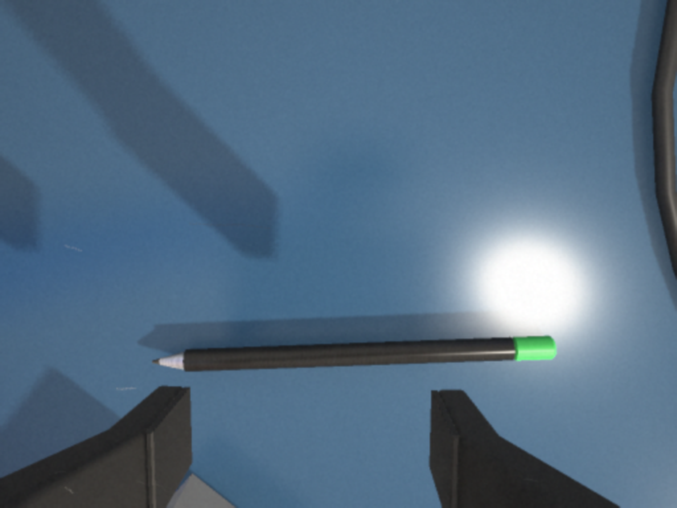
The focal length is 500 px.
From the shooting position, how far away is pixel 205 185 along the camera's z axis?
0.578 feet

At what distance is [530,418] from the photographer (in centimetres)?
18.6

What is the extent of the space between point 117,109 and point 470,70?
0.122 m

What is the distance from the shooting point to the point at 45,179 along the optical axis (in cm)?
17.8

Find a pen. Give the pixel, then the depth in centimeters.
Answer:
[362, 353], 17.6 centimeters

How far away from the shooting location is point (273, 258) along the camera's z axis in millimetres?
179

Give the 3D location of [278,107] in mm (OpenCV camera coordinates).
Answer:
(-21, -50, 171)

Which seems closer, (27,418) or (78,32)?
(78,32)

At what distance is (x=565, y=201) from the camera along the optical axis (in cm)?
17.3

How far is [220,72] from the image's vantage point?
170 millimetres

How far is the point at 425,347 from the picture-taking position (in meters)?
0.175

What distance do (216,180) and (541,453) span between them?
0.514 feet

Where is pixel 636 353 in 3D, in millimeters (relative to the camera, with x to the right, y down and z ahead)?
(108, 36, 180)

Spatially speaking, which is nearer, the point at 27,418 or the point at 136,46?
the point at 136,46

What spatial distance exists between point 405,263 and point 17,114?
146mm

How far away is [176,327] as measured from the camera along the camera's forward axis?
0.185 metres

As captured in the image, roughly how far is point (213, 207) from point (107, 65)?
59mm
